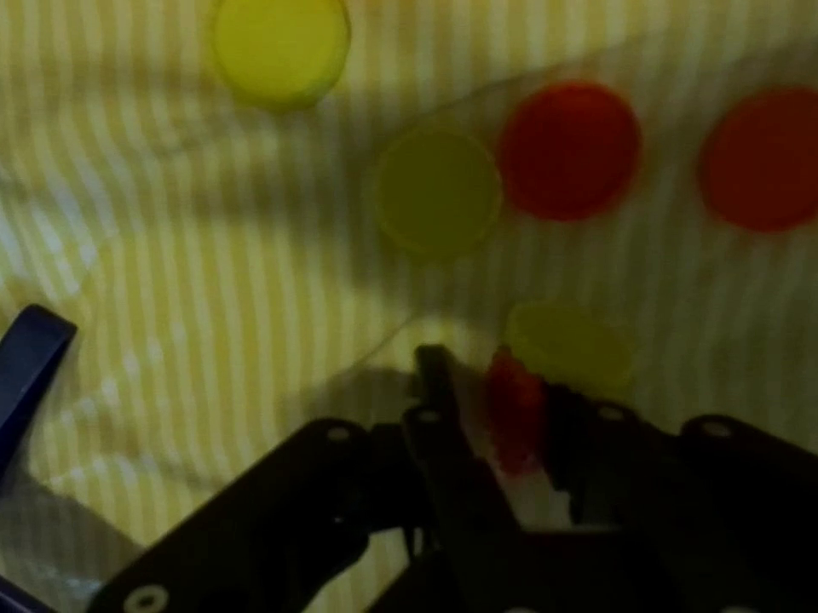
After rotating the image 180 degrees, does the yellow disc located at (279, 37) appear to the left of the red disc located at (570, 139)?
No
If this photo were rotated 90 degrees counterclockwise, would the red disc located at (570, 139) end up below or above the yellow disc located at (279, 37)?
Above
